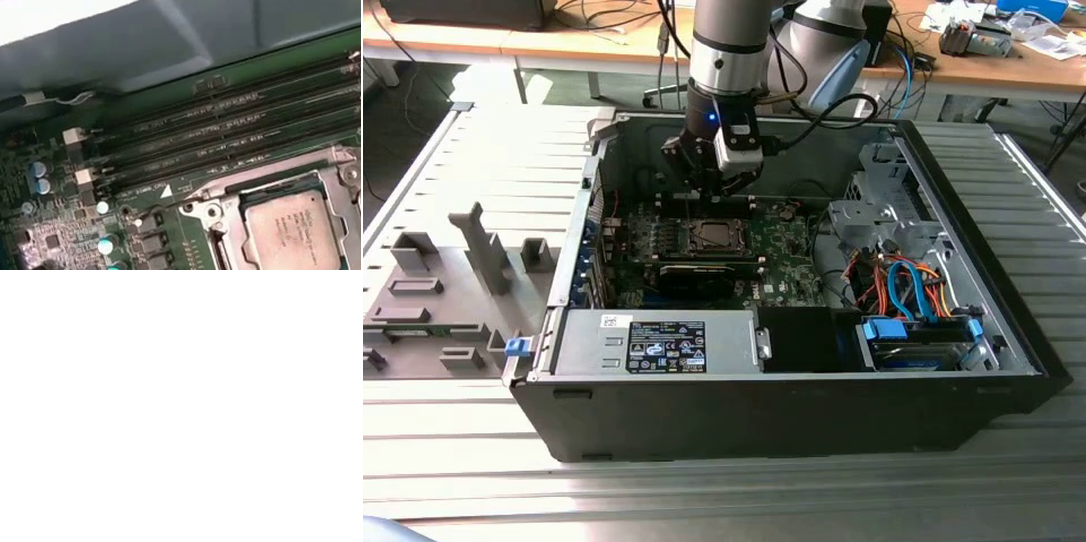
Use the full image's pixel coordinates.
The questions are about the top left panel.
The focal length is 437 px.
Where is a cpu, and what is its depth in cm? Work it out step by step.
Pixel: (291, 240)
Edge pixels: (251, 249), (331, 230)
Size in pixels = sqrt((331 - 251)**2 + (249 - 230)**2) = 82 px
True size ~ 4.0 cm
Depth = focal length * true size / size in pixels = 437 * 4.0 / 82 = 21.3 cm
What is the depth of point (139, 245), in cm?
22.4
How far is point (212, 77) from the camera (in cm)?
21.7
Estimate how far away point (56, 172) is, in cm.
22.6
